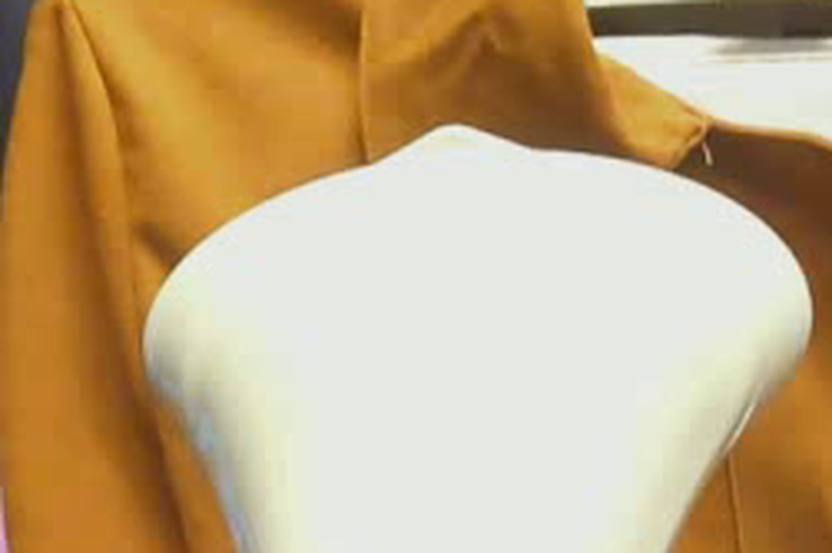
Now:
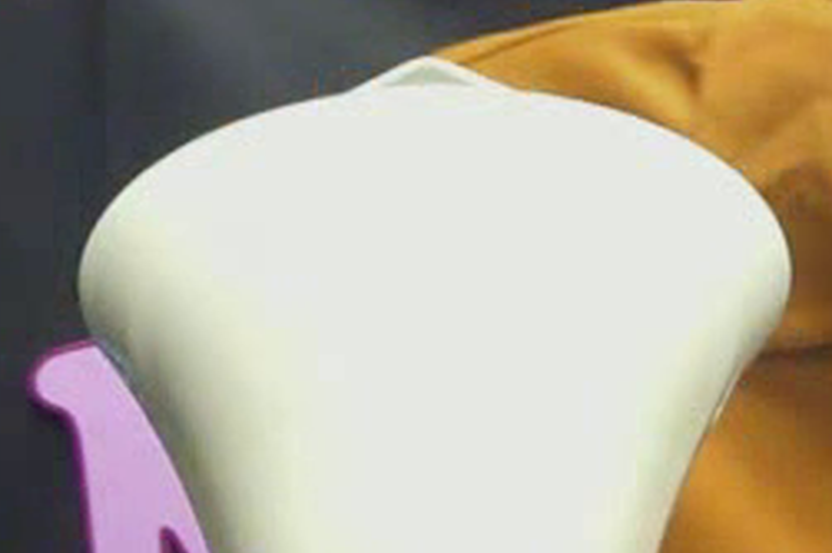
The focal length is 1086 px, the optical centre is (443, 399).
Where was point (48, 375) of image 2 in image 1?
out of view
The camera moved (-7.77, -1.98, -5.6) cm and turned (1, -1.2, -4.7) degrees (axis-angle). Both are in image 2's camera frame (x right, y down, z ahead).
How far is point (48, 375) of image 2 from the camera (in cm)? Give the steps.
In image 1: out of view, so can't triangulate
Estimated depth ≈ 82.1 cm
